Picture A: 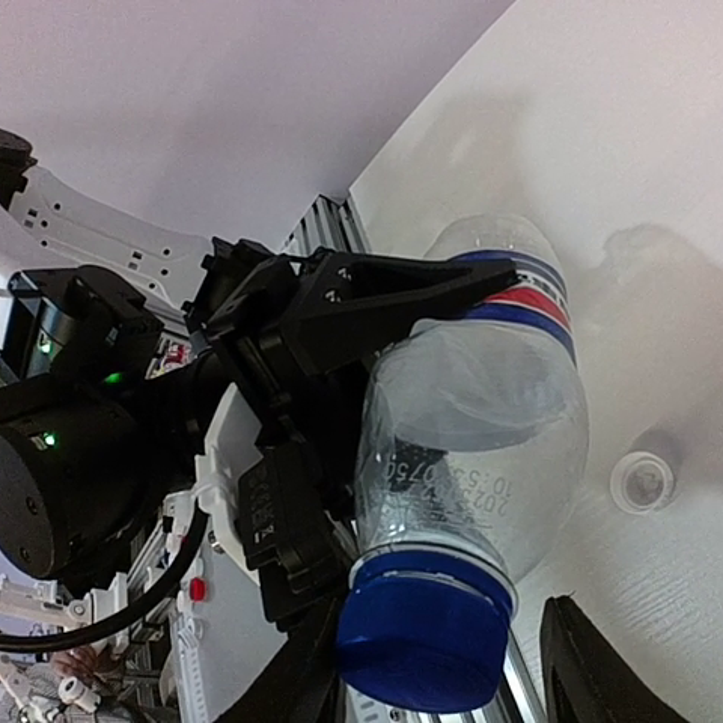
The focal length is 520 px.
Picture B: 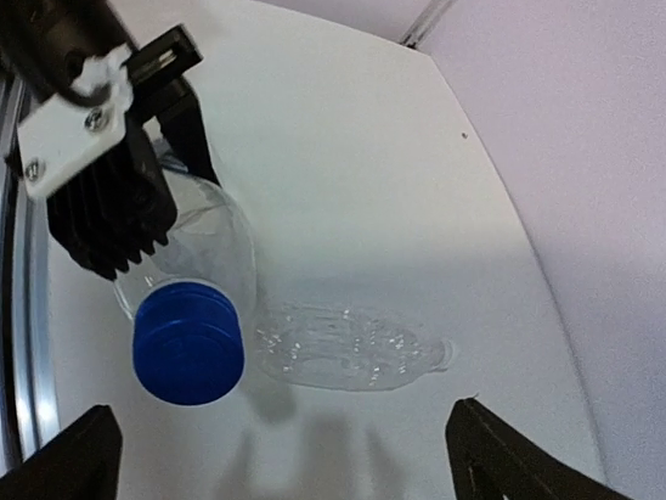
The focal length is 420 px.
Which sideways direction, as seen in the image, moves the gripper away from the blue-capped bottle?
right
